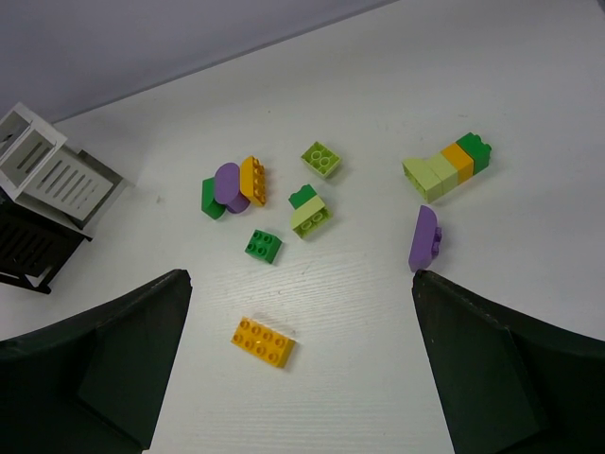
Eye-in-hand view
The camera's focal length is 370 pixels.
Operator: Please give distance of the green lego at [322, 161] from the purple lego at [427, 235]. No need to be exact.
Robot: It's about 0.16 m.
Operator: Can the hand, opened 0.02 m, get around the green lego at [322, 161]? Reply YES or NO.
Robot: NO
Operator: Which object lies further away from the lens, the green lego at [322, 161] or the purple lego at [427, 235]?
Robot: The green lego lies farther out.
